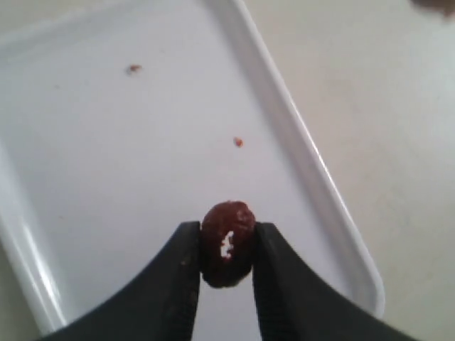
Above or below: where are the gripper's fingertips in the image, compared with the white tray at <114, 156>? Below
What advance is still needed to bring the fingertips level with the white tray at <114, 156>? About 10.0cm
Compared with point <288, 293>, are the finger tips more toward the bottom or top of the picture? Top
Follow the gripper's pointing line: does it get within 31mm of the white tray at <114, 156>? No
